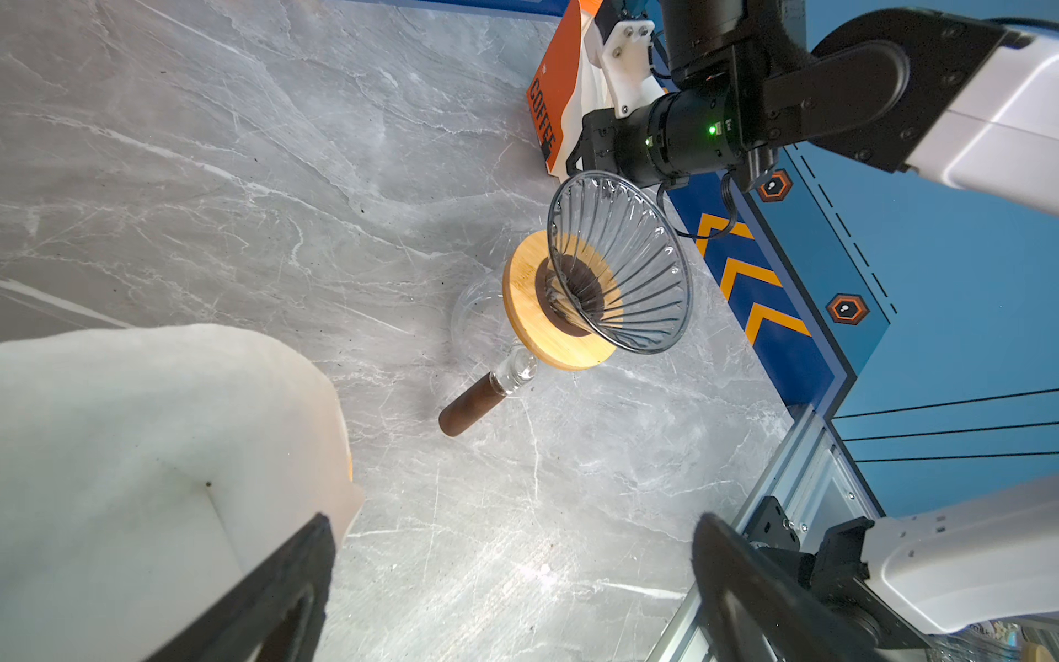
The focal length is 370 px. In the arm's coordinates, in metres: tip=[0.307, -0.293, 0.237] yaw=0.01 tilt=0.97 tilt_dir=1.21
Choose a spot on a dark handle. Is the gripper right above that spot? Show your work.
Dark handle: pixel (483, 396)
Going straight down, the gripper lands at: (371, 512)
Gap right in the picture ≈ 0.053 m
Gap up in the picture ≈ 0.069 m
Picture right, in the arm's axes = (cos(yaw), sin(yaw)) = (cos(0.01), sin(0.01)) = (1.000, 0.010)
Picture up, in the arm's axes = (-sin(yaw), cos(yaw)) = (-0.010, 1.000)
Move = gap right × picture right + gap up × picture up = 0.053 × (1.000, 0.010) + 0.069 × (-0.010, 1.000) = (0.052, 0.070) m
Goal = tip + move = (0.307, -0.293) + (0.052, 0.070) = (0.359, -0.223) m
Distance to move = √(0.052² + 0.070²) = 0.087 m
Lined up (within 0.02 m)? 0.087 ≥ 0.02, so no
